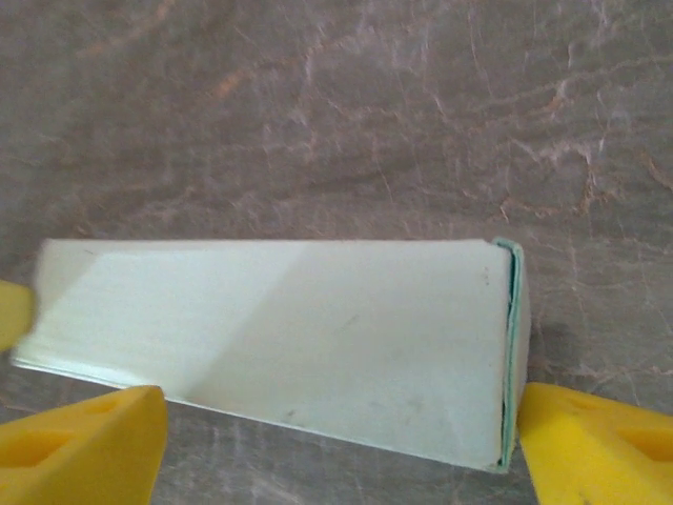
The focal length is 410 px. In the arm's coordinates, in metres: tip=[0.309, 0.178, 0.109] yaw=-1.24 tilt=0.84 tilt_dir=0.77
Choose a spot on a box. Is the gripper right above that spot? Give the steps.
Box: at (285, 337)
Spot straight below the gripper: (342, 403)
Gap right in the picture ≈ -0.007 m
Gap up in the picture ≈ 0.015 m
Picture right, in the arm's axes = (cos(yaw), sin(yaw)) = (cos(-1.24), sin(-1.24)) = (0.325, -0.946)
Picture up, in the arm's axes = (-sin(yaw), cos(yaw)) = (0.946, 0.325)
Move = gap right · picture right + gap up · picture up = -0.007 · (0.325, -0.946) + 0.015 · (0.946, 0.325) = (0.012, 0.011) m
Goal = tip + move = (0.309, 0.178) + (0.012, 0.011) = (0.321, 0.189) m
Length of the move = √(0.012² + 0.011²) = 0.016 m
Lined up (within 0.02 m)? 0.016 < 0.02, so yes
